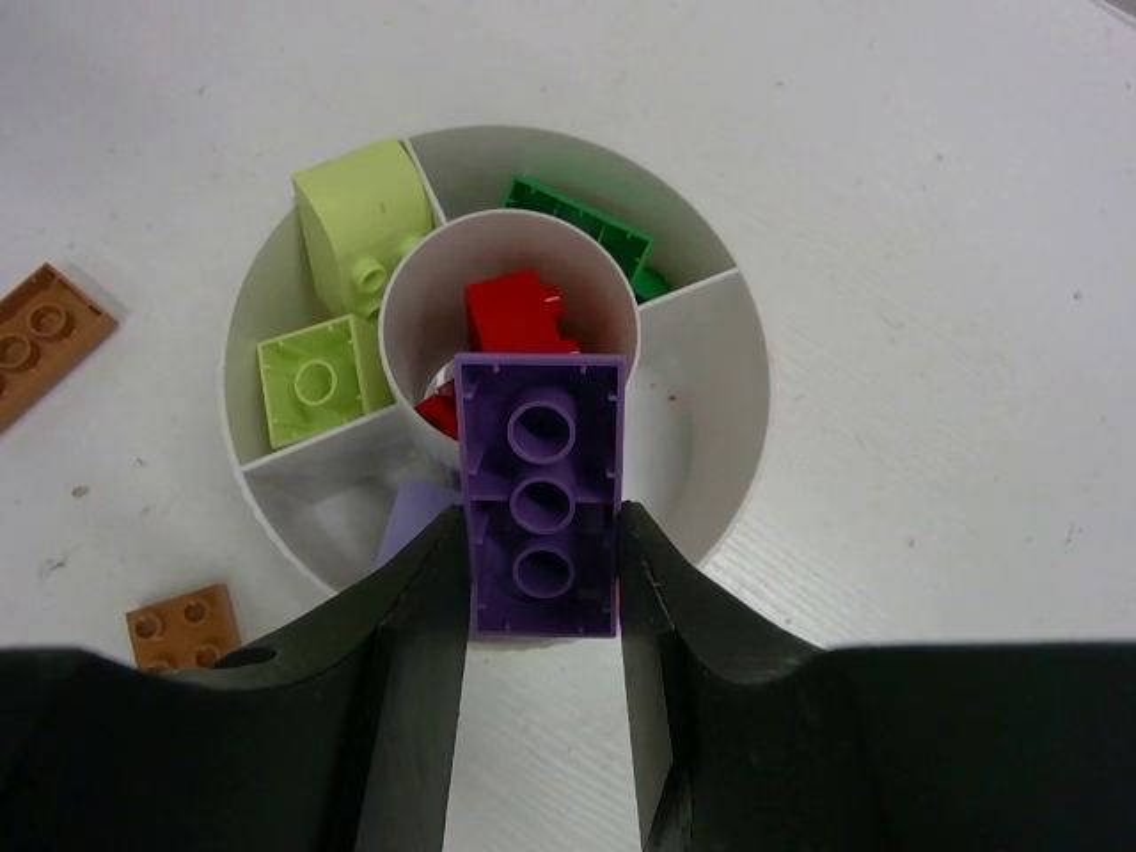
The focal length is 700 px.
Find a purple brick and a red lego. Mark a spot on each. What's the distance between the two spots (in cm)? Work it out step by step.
Purple brick: at (538, 416), depth: about 13.7 cm
Red lego: at (515, 311), depth: about 17.8 cm
Offset across the image: about 2.8 cm
Depth offset = 17.8 - 13.7 = 4.1 cm
Straight-line distance = sqrt(offset across the image^2 + depth offset^2) = sqrt(2.8^2 + 4.1^2) = 5.0 cm
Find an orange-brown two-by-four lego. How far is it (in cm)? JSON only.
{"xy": [54, 323], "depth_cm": 26.1}
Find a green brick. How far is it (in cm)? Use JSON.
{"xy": [322, 371], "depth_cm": 19.7}
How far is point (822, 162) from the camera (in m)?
0.329
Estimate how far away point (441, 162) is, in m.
0.209
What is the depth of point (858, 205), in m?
0.326
